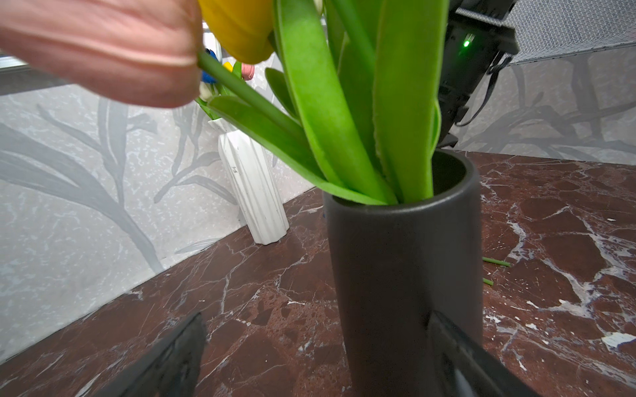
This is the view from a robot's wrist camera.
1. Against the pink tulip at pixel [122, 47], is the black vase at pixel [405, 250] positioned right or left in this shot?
Right.
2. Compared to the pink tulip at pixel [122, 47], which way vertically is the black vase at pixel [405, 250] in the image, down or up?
Down.
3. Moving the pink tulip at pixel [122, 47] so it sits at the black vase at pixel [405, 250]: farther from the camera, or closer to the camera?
Farther.
